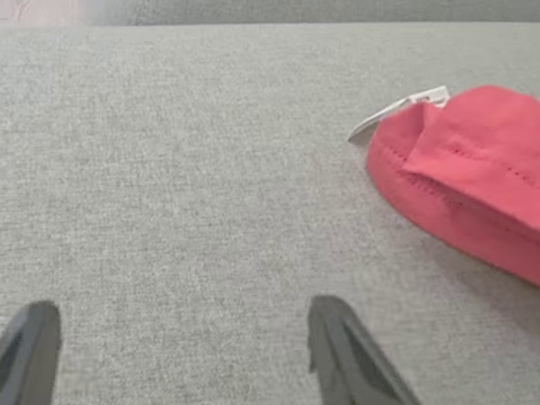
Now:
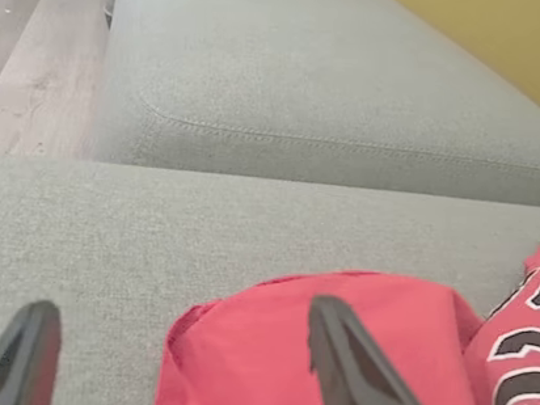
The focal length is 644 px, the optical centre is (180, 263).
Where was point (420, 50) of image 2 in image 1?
out of view
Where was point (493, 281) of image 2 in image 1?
out of view
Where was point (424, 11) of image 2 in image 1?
out of view
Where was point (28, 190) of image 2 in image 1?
[11, 58]
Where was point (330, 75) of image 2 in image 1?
out of view
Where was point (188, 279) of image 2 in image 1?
[214, 132]
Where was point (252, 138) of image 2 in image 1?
out of view
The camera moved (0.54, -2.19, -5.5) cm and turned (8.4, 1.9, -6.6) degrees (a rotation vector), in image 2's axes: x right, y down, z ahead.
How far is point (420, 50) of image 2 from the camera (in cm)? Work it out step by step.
In image 1: out of view, so can't triangulate
Depth by eye ~ 89.1 cm
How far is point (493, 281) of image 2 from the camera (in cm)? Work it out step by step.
In image 1: out of view, so can't triangulate
Depth by eye ~ 36.6 cm
